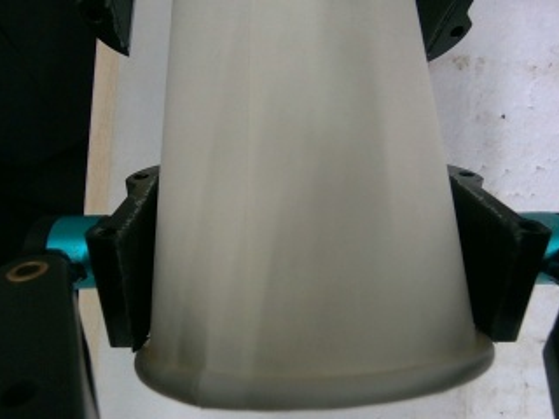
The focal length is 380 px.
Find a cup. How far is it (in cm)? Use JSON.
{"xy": [304, 201], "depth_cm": 6.7}
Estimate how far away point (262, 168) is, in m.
0.069
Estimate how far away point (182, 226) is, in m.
0.072
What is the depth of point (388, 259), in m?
0.067
